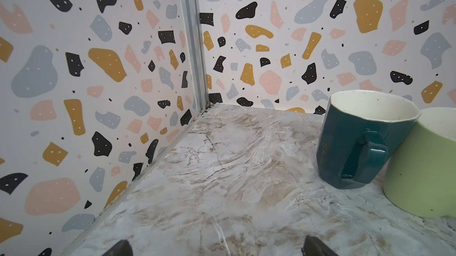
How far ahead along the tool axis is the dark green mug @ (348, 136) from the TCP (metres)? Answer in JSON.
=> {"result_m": 0.123}
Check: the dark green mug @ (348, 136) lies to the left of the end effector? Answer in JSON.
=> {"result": false}
